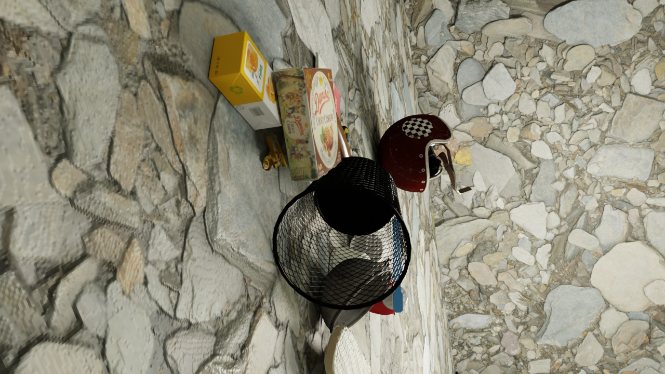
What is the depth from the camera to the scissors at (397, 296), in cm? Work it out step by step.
Opposite edges: (393, 242), (390, 314)
Real size parallel to the image plane ~ 16.4 cm
Size in pixels = sqrt((393 - 390)**2 + (314 - 242)**2) = 72 px
Focal length ~ 480 px
Depth = focal length * real size / size in pixels = 480 * 16.4 / 72 = 109.3 cm
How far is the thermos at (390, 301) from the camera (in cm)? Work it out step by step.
Opposite edges: (372, 313), (403, 288)
Real size parallel to the image plane ~ 8.0 cm
Size in pixels = sqrt((403 - 372)**2 + (313 - 288)**2) = 40 px
Depth = focal length * real size / size in pixels = 480 * 8.0 / 40 = 96.0 cm
